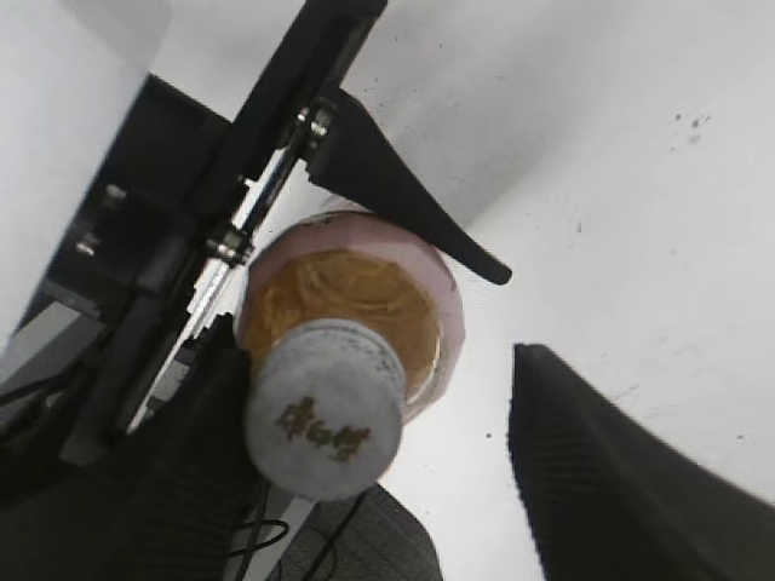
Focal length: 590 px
- How far is the white-grey cap from the end of the gripper fingers? I need it in centimetres. Roughly is fine.
- ~2 cm
- tell me up or down in the wrist image to point at the bottle
- up
